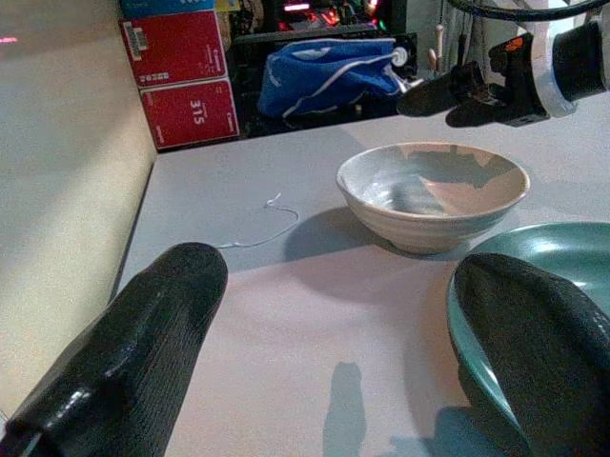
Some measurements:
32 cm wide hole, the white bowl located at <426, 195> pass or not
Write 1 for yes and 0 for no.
1

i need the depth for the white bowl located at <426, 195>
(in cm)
39.3 cm

